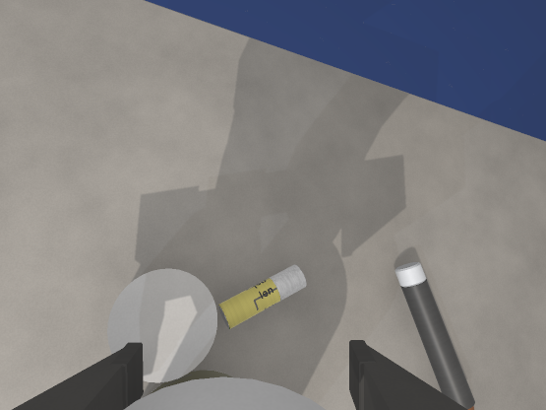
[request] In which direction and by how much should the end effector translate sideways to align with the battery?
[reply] For the battery: 5 mm right.
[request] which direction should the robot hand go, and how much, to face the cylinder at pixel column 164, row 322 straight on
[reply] 37 mm left and 11 mm up to line up with the cylinder at pixel column 164, row 322.
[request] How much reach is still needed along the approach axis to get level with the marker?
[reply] Still 79 mm.
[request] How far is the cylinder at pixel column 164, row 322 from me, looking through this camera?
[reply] It's 165 mm away.
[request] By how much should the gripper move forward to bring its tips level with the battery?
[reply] Roughly 58 mm ahead of the tips.
